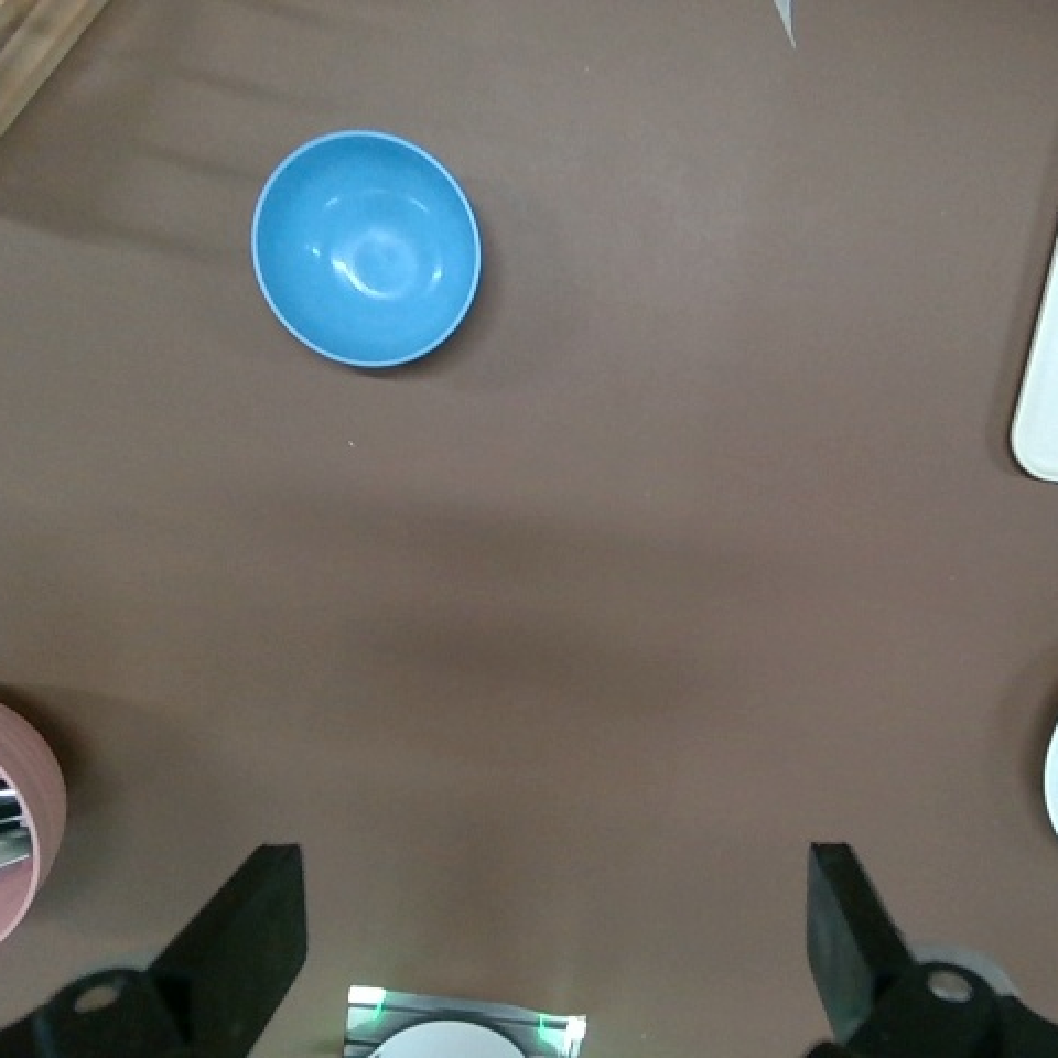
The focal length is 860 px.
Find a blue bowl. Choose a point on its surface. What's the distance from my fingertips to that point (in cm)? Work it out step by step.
Where the fingertips would meet: at (559, 861), depth ≈ 16.4 cm
Blue bowl: at (369, 254), depth ≈ 54.0 cm
Forward = object depth - fingertip depth = 54.0 - 16.4 = 37.6 cm
Right of the fingertips ≈ -14.5 cm
Down from the fingertips ≈ -24.3 cm
Distance = √(forward² + right² + down²) = √(37.6² + (-14.5)² + (-24.3)²) = 47.1 cm
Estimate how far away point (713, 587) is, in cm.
62.0
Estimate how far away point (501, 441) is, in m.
0.588
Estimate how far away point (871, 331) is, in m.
0.584
